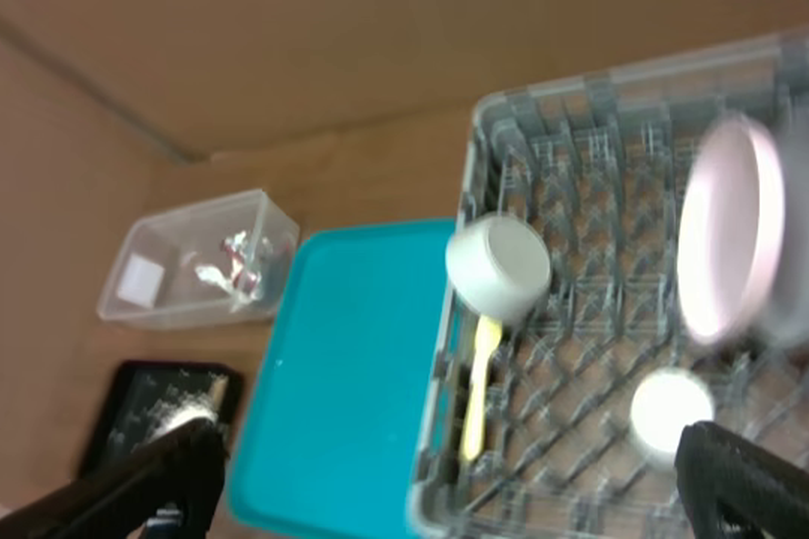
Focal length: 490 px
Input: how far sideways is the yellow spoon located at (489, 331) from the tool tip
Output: 1.6 in right
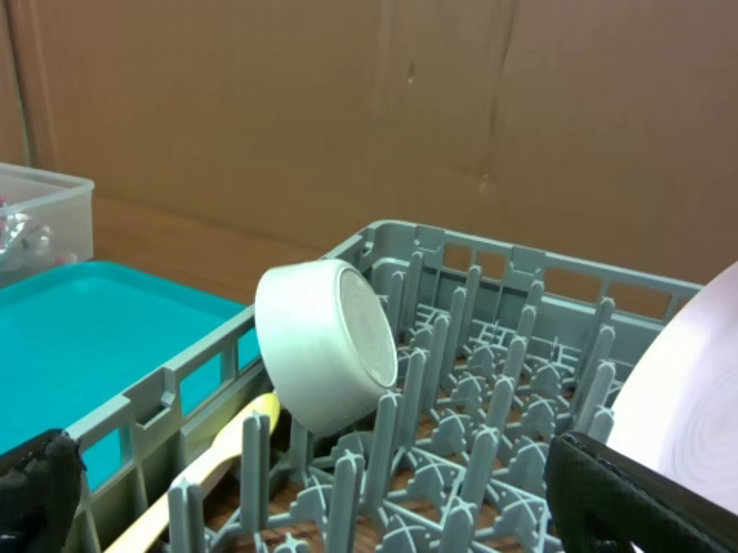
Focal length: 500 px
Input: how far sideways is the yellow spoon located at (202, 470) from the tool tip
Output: 2.4 in left
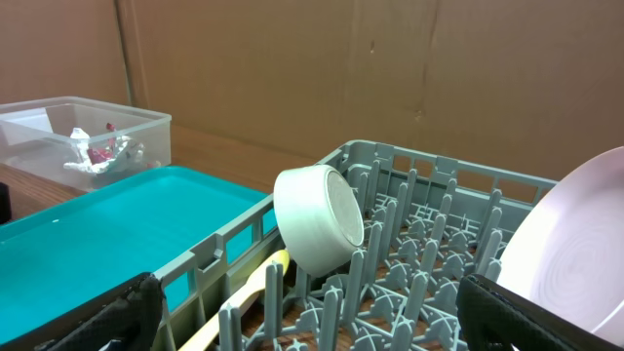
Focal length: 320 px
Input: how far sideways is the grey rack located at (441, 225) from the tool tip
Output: 6.3 in right
